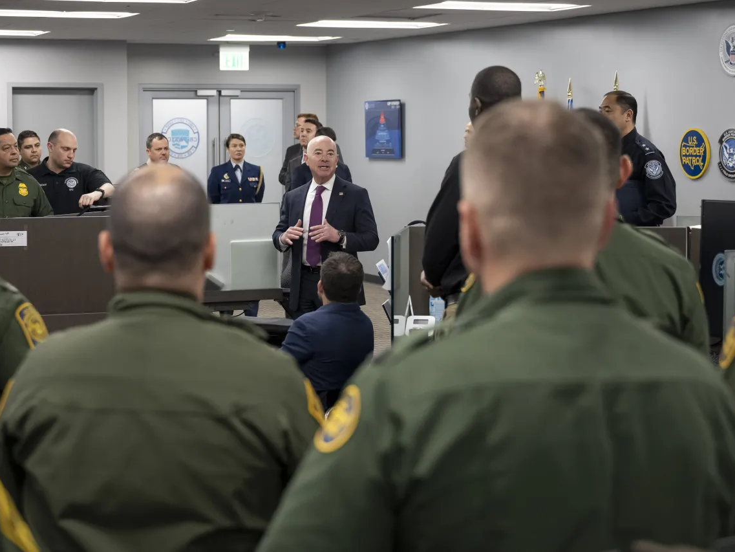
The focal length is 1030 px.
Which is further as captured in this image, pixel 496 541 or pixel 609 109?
pixel 609 109

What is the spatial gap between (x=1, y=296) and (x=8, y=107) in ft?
33.7

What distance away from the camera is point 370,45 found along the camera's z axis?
40.4 feet

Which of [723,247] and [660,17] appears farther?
[660,17]

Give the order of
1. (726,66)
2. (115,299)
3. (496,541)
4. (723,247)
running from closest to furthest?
(496,541), (115,299), (723,247), (726,66)

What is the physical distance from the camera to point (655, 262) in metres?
2.07

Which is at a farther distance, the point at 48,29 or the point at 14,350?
the point at 48,29

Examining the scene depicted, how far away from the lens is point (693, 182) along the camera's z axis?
26.6 feet

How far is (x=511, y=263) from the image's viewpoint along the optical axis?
1.05 m

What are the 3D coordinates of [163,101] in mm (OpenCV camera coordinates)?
(-2533, -2171, 12782)

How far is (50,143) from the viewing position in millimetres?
6976

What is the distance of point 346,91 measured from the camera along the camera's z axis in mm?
12868

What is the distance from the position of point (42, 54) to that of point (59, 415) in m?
11.1

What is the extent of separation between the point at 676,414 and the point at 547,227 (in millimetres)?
223

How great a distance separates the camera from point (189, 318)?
1522 mm

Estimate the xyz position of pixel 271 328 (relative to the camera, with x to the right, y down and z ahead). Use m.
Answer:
(-0.47, 0.26, 5.09)

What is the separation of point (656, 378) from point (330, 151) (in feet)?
15.0

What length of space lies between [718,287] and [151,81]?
9.32 m

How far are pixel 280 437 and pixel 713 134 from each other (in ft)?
23.3

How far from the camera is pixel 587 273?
1.05 m

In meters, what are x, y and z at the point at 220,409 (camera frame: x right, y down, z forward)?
(-0.21, 0.19, 1.46)

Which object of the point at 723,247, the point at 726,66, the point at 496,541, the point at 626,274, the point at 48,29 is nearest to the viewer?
the point at 496,541

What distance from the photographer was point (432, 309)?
4.53 metres
